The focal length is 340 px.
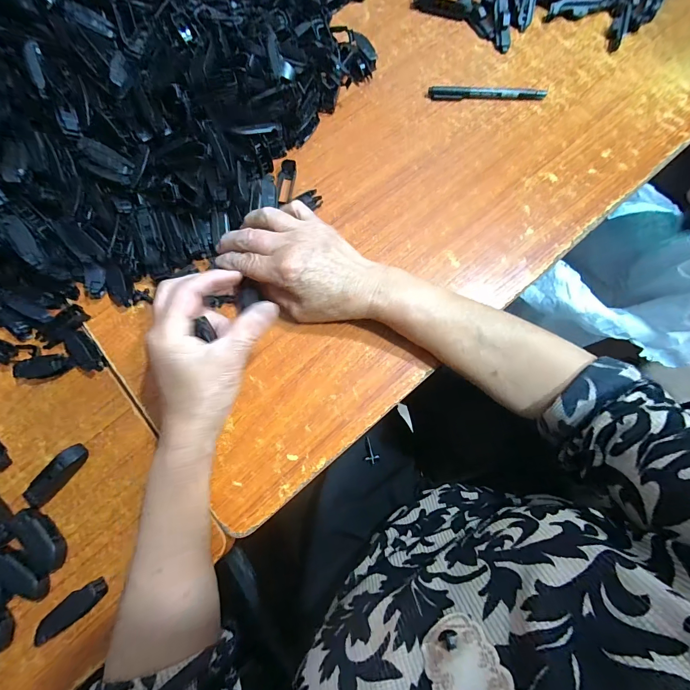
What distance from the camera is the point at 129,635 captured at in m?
0.23

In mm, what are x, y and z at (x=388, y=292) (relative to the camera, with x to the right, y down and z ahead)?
(38, -46, 303)

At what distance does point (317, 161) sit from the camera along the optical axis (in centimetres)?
39.6

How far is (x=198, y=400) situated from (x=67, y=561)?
0.19 metres

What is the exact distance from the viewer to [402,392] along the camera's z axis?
0.33 m

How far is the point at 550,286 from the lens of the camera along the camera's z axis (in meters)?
0.49

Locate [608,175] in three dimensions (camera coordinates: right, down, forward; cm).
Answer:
(29.4, -18.9, 38.4)

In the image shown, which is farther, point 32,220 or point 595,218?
point 595,218

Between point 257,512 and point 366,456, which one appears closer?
point 257,512

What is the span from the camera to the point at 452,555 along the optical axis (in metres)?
0.26

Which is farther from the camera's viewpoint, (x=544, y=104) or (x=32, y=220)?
(x=544, y=104)

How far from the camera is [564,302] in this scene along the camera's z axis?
1.590ft

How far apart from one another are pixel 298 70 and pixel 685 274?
62.1 cm

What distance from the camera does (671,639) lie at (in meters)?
0.15

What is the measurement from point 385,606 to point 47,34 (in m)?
0.58

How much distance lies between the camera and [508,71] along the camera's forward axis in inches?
16.81

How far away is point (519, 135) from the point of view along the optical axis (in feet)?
1.32

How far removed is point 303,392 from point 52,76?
0.38 m

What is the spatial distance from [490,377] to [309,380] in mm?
163

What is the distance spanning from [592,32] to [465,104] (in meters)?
0.20

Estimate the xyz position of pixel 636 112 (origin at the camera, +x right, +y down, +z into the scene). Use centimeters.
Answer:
(34.8, -27.6, 41.1)

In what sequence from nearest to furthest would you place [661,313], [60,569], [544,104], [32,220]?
[60,569]
[32,220]
[544,104]
[661,313]

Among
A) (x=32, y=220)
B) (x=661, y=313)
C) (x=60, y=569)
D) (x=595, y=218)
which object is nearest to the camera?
(x=60, y=569)
